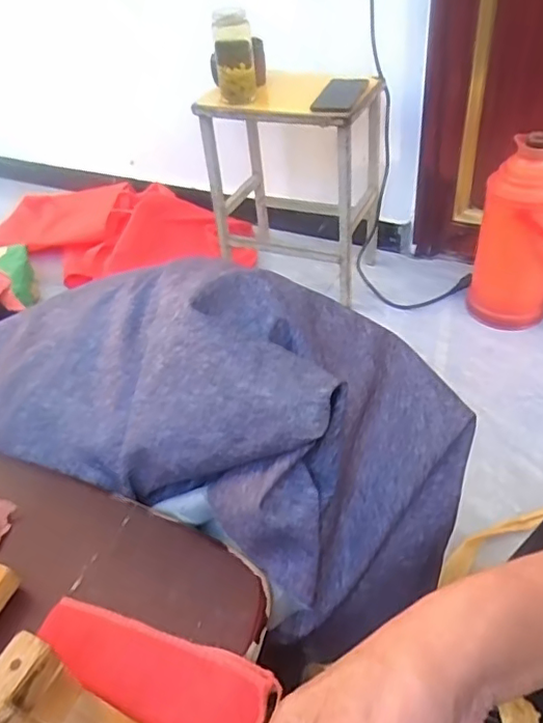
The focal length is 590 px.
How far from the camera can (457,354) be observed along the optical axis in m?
1.197

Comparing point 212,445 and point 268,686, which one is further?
point 212,445

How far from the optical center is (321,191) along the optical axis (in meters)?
1.376

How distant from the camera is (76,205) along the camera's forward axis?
1.708 meters

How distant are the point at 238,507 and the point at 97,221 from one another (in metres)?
1.427

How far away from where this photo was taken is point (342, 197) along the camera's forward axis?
1182 millimetres

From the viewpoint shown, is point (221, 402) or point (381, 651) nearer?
point (381, 651)

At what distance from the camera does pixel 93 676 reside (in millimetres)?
366

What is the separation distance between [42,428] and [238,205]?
1046 millimetres

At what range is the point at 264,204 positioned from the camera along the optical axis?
57.26 inches

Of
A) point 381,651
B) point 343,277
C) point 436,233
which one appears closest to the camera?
point 381,651

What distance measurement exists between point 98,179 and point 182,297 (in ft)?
4.719

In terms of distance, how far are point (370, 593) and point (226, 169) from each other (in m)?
1.170

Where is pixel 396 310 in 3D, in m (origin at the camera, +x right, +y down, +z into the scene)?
(0.274, -0.112, 1.295)

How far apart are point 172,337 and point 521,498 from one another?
28.63 inches

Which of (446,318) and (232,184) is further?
(232,184)

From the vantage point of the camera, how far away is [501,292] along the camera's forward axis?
46.91 inches

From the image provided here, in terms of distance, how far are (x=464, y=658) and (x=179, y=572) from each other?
0.720 feet

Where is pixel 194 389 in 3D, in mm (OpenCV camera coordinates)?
(-53, 19, 414)

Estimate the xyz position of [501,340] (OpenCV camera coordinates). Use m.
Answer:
(0.486, -0.044, 1.241)

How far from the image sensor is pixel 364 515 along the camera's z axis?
475 mm

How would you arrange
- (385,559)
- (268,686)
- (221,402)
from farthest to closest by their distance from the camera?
(385,559) > (221,402) > (268,686)

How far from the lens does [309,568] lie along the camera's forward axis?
1.364 feet
